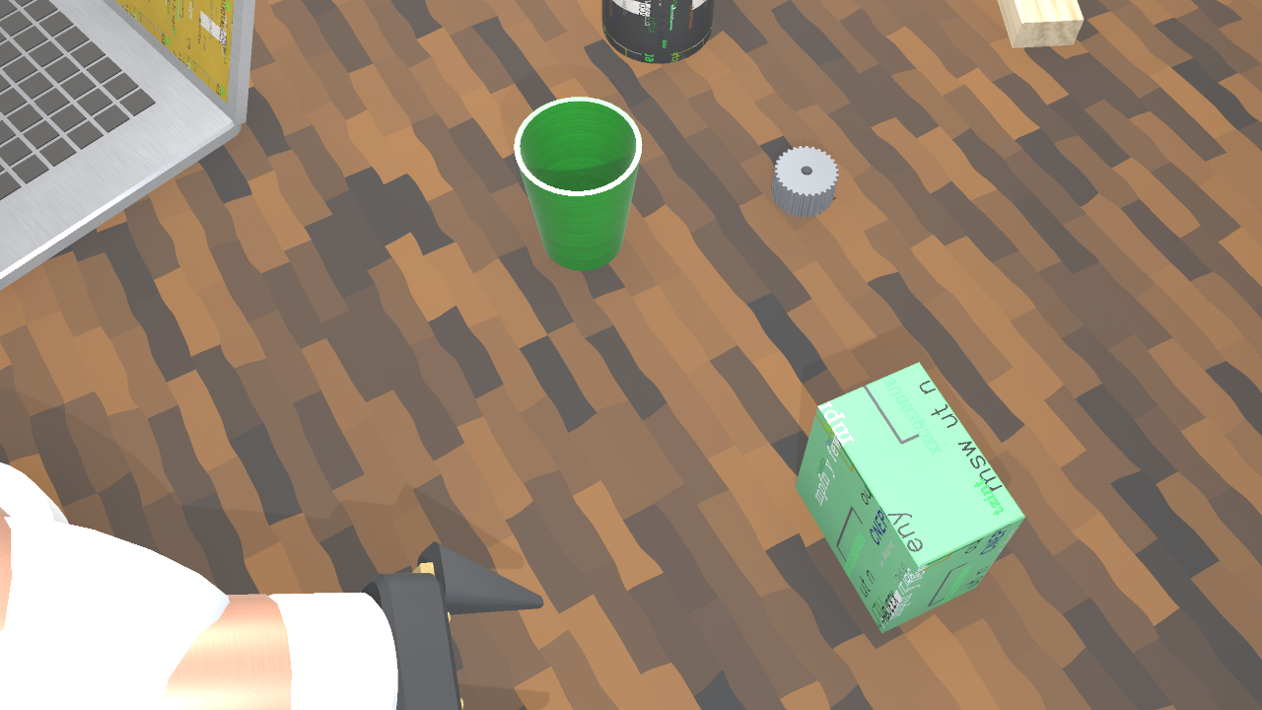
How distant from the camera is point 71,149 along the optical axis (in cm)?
75.8

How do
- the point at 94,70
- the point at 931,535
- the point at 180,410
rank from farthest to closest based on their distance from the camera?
the point at 94,70, the point at 180,410, the point at 931,535

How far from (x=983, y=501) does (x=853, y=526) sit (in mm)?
68

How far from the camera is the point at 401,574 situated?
481 mm

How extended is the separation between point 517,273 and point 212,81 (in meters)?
0.231

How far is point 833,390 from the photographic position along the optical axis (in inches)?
27.13

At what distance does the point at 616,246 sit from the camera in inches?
28.44

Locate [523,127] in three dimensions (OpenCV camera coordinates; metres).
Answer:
(-0.059, -0.124, 0.675)

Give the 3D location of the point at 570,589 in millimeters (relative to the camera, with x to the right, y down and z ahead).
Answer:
(-31, 119, 630)

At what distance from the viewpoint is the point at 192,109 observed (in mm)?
776

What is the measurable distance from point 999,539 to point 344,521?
328 mm

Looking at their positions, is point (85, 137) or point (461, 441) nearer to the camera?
point (461, 441)

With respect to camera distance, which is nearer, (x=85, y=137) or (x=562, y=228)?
(x=562, y=228)

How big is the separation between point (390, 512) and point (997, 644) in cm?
31.6

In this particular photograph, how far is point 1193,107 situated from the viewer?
79.5cm

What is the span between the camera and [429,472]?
663mm

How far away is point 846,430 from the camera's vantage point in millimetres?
573

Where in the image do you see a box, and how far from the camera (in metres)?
(904, 496), 0.556 metres
